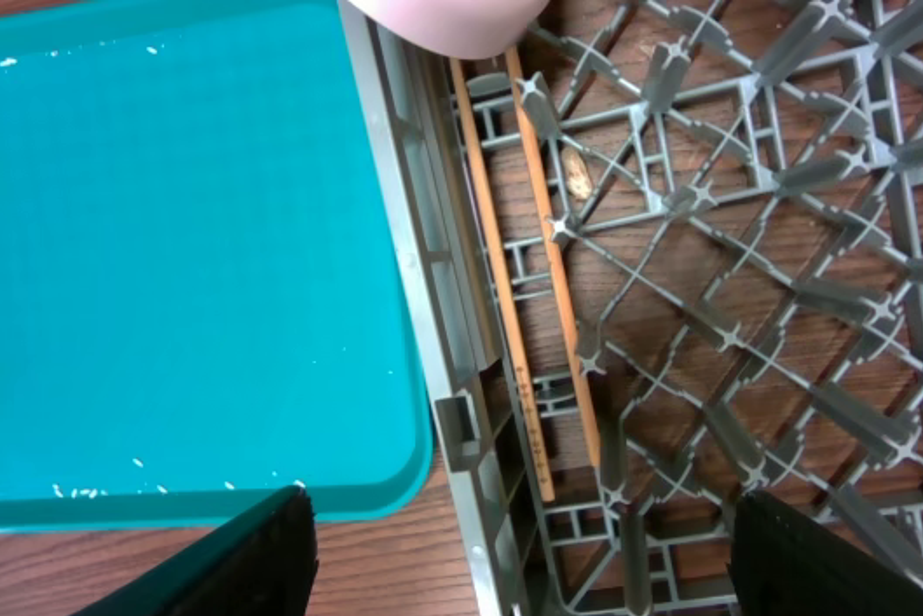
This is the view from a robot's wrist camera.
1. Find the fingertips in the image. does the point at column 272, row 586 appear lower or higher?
lower
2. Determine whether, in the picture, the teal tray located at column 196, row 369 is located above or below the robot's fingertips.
above
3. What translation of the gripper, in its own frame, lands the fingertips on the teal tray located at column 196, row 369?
left by 198 millimetres, down by 102 millimetres and forward by 222 millimetres
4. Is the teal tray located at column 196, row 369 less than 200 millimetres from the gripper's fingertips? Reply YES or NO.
NO
